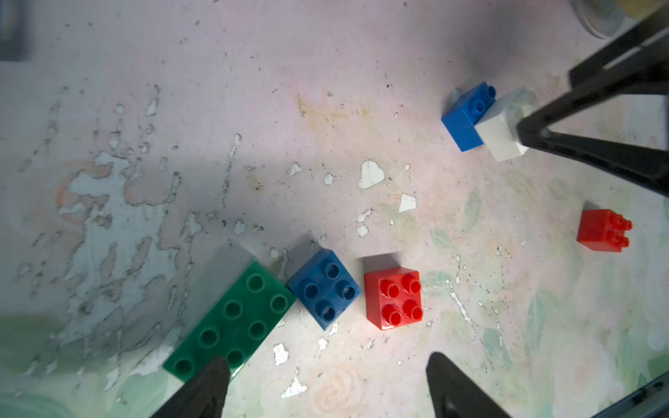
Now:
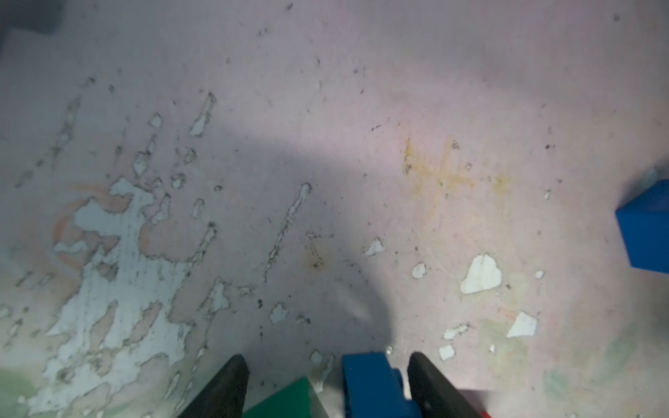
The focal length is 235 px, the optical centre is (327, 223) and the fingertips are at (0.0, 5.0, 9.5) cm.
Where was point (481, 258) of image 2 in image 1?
[367, 163]
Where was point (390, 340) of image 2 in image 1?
[322, 230]
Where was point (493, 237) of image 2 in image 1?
[371, 148]
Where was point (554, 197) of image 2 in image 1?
[401, 116]
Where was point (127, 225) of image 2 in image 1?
[113, 185]
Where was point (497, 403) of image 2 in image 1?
[406, 258]
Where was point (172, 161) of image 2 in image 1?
[137, 135]
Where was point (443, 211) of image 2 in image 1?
[333, 137]
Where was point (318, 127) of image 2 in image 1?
[236, 96]
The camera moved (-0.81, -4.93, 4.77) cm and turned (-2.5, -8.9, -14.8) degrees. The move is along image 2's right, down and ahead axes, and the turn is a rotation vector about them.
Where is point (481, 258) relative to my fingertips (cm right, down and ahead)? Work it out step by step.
Match in image 1: (367, 163)
Lens distortion: small, but non-square pixels can throw off triangulation
Depth by eye ≈ 10.7 cm
Right of the camera = (x - centre x) · depth / focal length = (481 - 327) · 10.7 / 235 = 7.0 cm
Down from the camera = (y - centre y) · depth / focal length = (258 - 223) · 10.7 / 235 = 1.6 cm
Offset = (right, down, depth) - fingertips = (7.0, 1.6, 10.7) - (0.0, 5.0, 9.5) = (7.0, -3.4, 1.2) cm
Between the fingers? no
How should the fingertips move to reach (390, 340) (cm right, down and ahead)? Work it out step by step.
Match in image 1: (322, 230)
Lens distortion: small
With the camera's turn undone = (322, 230) rotated by (2.5, 8.9, 14.8) degrees = (358, 223)
Shift in y = 223 - 340 = -117 px
Pixels from centre = 223 - 223 = 0 px
Depth = (focal length · move down - pixels from centre · move ahead) / shift = (235 · (-4.93) - 0 · 4.77) / (-117) = (-1158.55 - 0) / (-117) = -1158.55 / (-117) = 9.9 cm
Right of the camera ≈ 2.7 cm
Down from the camera ≈ 4.6 cm
Offset = (right, down, depth) - fingertips = (2.7, 4.6, 9.9) - (0.0, 5.0, 9.5) = (2.7, -0.4, 0.4) cm
Between the fingers? maybe
